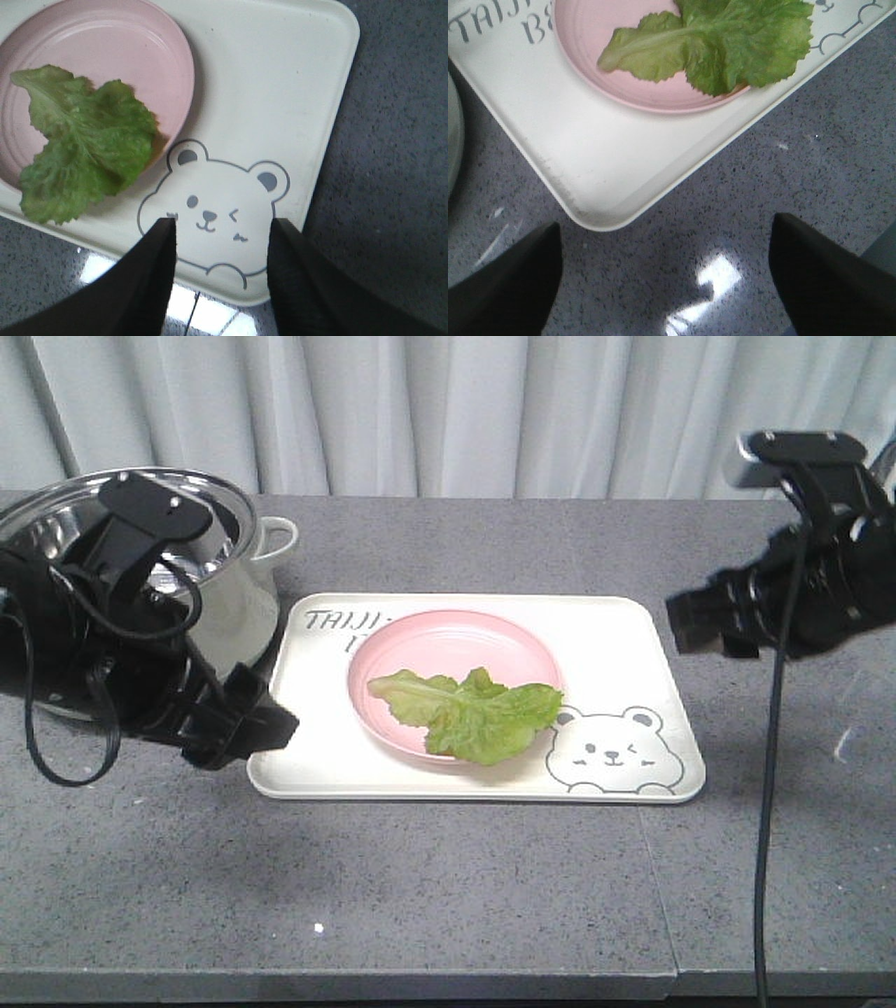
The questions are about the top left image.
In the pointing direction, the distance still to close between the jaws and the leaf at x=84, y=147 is 15.7 centimeters.
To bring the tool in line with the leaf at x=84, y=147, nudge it left.
